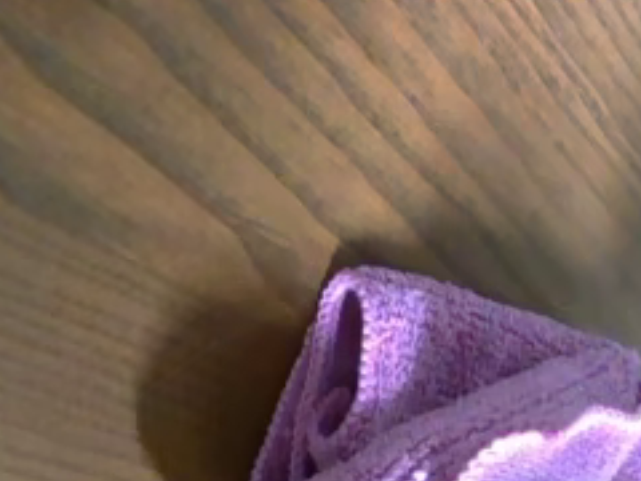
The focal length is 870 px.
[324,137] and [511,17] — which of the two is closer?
[324,137]

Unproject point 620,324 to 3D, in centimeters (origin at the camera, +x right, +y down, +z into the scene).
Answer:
(10.0, 2.8, 30.3)

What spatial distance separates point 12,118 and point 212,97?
4.0 cm

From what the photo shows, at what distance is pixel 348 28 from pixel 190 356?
0.08 metres

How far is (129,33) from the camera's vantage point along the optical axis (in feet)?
0.49

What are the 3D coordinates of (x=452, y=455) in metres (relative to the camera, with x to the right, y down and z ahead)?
(0.025, 0.042, 0.172)

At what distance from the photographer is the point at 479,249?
23.7 centimetres

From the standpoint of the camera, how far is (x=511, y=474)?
0.604 feet

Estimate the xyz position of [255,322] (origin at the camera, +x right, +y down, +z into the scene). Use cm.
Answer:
(-1.5, 1.8, 19.3)

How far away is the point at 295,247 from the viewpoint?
193 mm

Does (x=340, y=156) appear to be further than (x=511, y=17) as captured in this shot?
No

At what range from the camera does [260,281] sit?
0.19 meters

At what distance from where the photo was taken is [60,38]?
0.14m

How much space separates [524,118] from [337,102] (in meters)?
0.07

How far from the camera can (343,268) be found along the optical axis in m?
0.20

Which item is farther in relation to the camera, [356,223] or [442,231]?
[442,231]

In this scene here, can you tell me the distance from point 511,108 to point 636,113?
0.194 ft

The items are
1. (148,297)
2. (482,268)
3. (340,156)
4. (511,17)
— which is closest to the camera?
(148,297)

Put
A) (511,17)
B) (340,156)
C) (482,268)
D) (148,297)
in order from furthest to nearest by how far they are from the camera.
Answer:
(482,268) > (511,17) > (340,156) > (148,297)

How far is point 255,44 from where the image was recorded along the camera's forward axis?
16.8cm

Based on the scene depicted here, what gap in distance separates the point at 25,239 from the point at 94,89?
0.096 feet

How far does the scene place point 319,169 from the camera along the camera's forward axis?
0.19 metres

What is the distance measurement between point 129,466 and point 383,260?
0.08m
